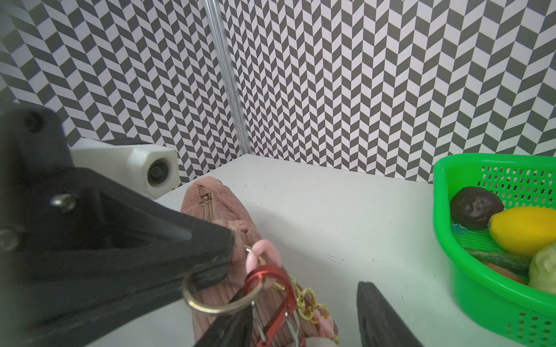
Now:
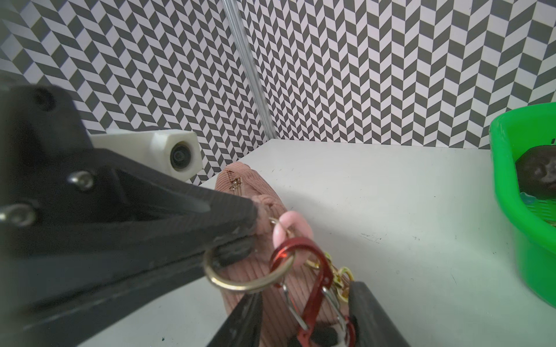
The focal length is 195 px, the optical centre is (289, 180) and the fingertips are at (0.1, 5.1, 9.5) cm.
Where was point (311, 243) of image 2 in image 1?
[280, 270]
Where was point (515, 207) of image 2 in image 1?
[447, 239]
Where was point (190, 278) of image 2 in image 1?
[167, 301]
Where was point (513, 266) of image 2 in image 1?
[448, 287]
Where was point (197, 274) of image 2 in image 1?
[173, 298]
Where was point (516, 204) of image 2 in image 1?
[448, 235]
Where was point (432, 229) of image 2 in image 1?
[387, 252]
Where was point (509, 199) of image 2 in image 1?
[443, 231]
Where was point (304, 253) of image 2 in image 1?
[273, 279]
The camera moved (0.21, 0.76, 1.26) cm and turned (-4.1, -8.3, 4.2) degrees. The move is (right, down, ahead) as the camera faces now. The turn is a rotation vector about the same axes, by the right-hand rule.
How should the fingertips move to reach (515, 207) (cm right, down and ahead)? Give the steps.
Match in image 1: (447, 239)
Lens distortion: small, but non-square pixels can throw off triangulation
Estimated depth ~ 14.6 cm
Right of the camera = (x - centre x) * depth / focal length = (515 - 289) * 14.6 / 195 = 16.9 cm
Down from the camera = (y - centre y) * depth / focal length = (207 - 180) * 14.6 / 195 = 2.0 cm
Offset = (right, down, depth) - fingertips = (16.9, 2.0, 14.6) - (0.1, 5.1, 9.5) = (16.8, -3.1, 5.1) cm
Is that point where the fingertips would close? no
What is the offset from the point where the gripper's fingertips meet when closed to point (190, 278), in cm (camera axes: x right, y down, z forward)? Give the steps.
Match in image 1: (167, 301)
Lens distortion: small, but non-square pixels can throw off triangulation
Estimated depth ~ 8.4 cm
Right of the camera ~ -4.3 cm
Down from the camera ~ 4.0 cm
Offset = (right, down, depth) - fingertips = (-4.3, 4.0, 8.4) - (0.1, 5.1, 9.5) = (-4.4, -1.1, -1.1) cm
Is that point where the fingertips would close? maybe
